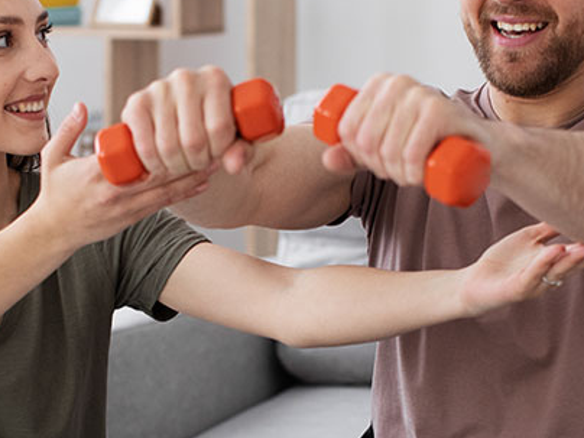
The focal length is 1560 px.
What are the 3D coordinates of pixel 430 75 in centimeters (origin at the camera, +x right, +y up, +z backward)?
(32, 34, -368)

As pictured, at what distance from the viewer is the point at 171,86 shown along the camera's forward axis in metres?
1.22

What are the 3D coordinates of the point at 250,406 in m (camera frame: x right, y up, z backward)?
(-0.07, -0.32, -2.68)

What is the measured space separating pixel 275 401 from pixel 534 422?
49.2 inches

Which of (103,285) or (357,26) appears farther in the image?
(357,26)

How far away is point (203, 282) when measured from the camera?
1499 millimetres

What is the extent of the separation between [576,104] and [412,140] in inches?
20.1

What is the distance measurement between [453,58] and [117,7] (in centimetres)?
81

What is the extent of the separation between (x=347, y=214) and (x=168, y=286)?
0.24m

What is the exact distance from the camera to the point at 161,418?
240 cm

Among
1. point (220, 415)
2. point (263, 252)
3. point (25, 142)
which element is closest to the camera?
point (25, 142)

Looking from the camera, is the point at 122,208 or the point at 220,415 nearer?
the point at 122,208

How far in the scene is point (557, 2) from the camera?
154 centimetres

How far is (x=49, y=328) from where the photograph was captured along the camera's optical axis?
149cm

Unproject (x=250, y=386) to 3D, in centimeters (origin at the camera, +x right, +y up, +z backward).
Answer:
(-7, -29, -268)

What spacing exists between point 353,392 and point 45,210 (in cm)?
151

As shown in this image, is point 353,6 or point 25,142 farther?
point 353,6

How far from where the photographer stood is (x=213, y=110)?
120cm

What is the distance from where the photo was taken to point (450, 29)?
144 inches

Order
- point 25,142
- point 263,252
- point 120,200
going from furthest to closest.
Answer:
point 263,252
point 25,142
point 120,200

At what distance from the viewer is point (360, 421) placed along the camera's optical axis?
2505 millimetres

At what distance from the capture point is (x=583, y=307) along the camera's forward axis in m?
1.47

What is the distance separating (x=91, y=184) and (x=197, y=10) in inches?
98.2
